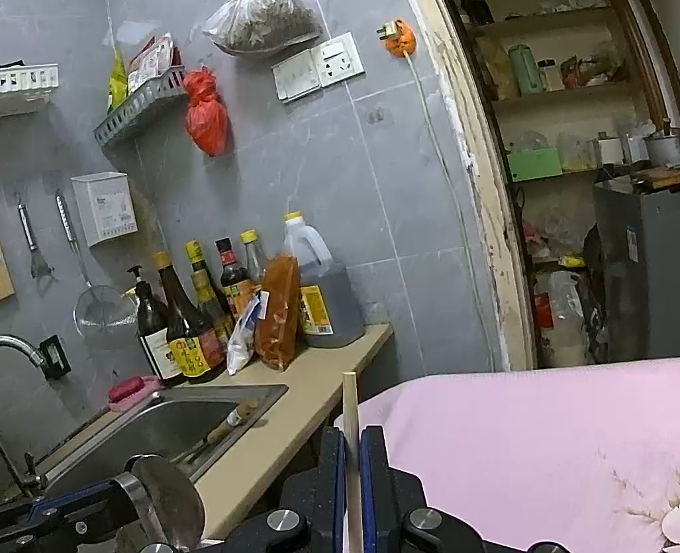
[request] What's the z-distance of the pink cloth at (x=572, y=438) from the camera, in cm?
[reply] 31.0
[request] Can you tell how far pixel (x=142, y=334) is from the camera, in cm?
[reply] 76.6
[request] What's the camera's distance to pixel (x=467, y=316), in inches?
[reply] 27.9
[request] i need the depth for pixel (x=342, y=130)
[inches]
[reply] 27.7
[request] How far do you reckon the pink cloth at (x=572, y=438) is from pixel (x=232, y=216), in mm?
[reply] 758
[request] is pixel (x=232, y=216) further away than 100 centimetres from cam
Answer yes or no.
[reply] no
